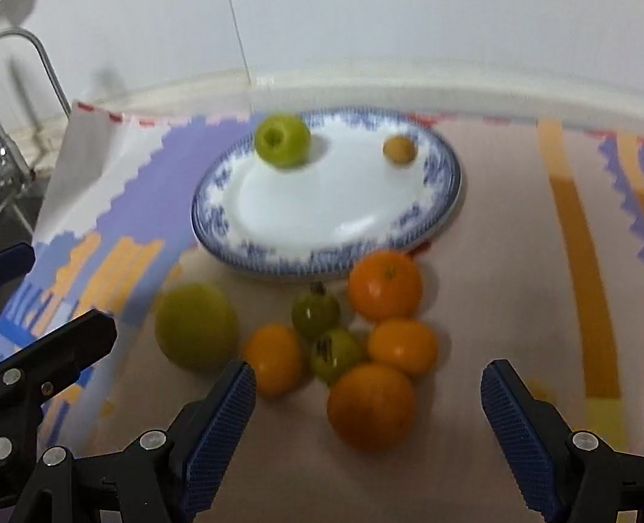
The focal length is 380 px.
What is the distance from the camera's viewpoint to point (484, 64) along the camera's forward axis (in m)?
0.299

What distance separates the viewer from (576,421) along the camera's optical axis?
14.7 cm

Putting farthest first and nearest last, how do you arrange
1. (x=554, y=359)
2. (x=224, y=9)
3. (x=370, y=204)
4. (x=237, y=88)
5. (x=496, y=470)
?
1. (x=237, y=88)
2. (x=224, y=9)
3. (x=370, y=204)
4. (x=554, y=359)
5. (x=496, y=470)

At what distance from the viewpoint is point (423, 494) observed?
0.476ft

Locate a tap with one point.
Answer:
(10, 159)

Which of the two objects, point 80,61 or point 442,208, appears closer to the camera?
point 442,208

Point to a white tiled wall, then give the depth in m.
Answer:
(425,13), 0.280 m

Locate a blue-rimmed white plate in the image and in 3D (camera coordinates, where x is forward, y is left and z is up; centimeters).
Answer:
(242, 238), at (26.8, 5.8, 1.6)

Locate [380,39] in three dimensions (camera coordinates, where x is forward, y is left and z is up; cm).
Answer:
(31.5, -5.0, 21.5)

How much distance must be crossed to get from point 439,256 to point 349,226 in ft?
0.221

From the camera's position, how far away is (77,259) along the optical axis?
1.023ft

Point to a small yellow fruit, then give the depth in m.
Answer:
[399,150], 0.292 m

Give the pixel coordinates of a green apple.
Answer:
[283, 139]

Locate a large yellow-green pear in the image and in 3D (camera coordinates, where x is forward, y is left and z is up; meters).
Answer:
(196, 334), at (0.184, 0.065, -0.037)

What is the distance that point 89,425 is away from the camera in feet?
0.641

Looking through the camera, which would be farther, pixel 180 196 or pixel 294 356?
pixel 180 196

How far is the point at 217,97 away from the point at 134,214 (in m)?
0.170

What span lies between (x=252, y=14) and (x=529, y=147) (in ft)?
1.006

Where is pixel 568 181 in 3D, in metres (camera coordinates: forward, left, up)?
(0.262, -0.206, 0.069)

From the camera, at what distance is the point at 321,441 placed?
0.565 feet

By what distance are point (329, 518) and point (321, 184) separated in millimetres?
243

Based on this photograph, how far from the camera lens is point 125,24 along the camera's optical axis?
35.8 cm

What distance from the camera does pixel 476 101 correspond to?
317 mm
